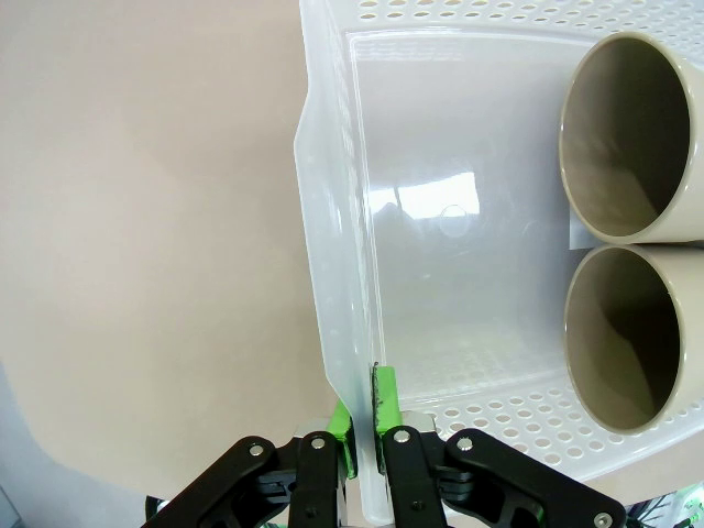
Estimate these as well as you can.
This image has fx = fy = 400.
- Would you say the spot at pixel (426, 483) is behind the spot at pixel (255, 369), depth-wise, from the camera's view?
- Nope.
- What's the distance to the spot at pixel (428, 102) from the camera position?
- Approx. 7.9 inches.
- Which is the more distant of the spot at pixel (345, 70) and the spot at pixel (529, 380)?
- The spot at pixel (529, 380).
